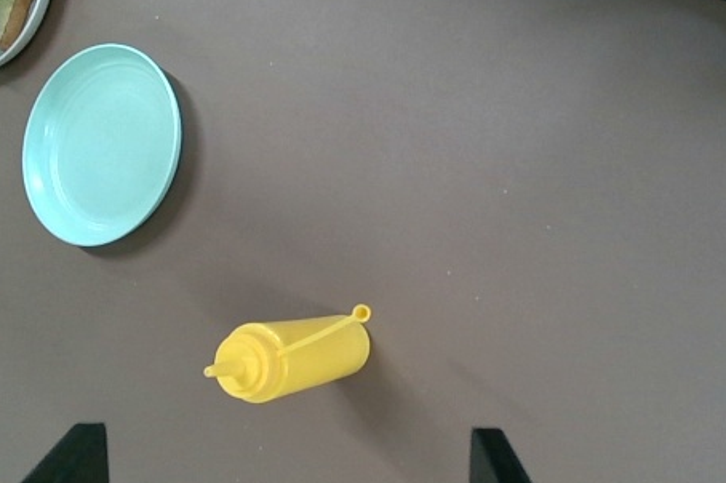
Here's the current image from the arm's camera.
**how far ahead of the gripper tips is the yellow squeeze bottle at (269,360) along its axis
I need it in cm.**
19.0 centimeters

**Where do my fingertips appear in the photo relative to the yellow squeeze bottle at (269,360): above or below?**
below

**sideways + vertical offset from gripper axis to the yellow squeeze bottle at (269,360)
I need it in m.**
0.025 meters left and 0.046 meters down

